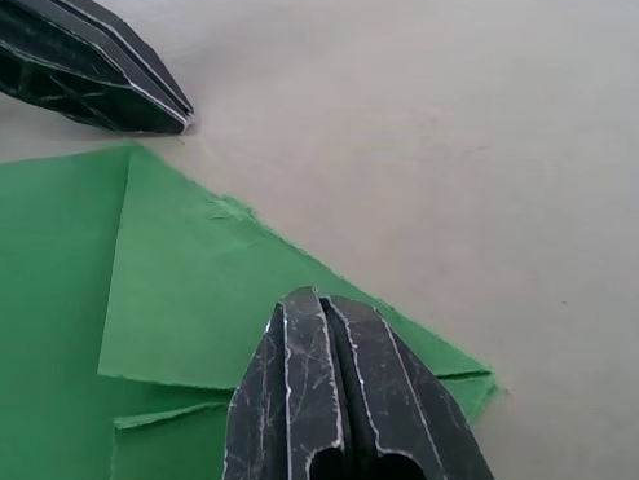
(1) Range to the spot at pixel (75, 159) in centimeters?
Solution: 13.9 centimetres
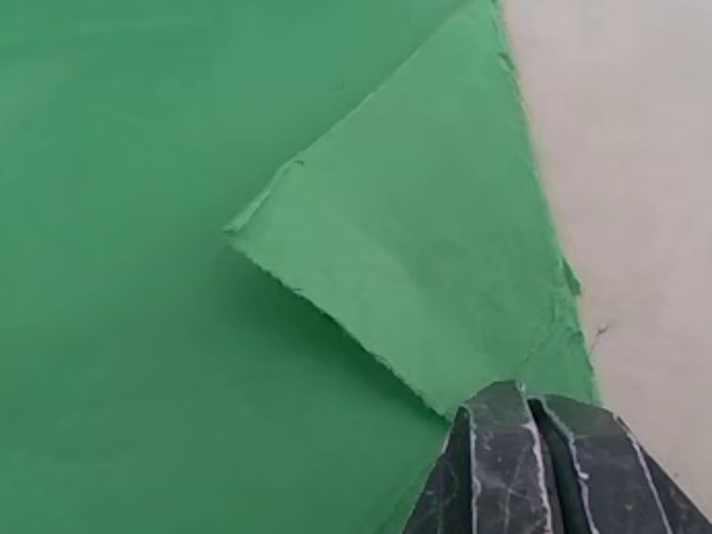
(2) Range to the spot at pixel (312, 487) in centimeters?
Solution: 10.6 centimetres
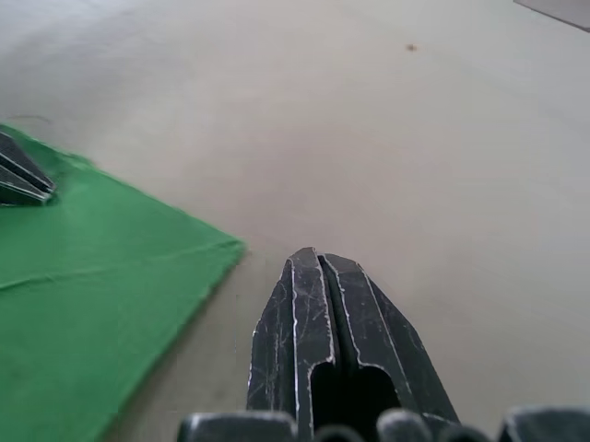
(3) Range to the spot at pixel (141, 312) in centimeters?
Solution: 9.8 centimetres
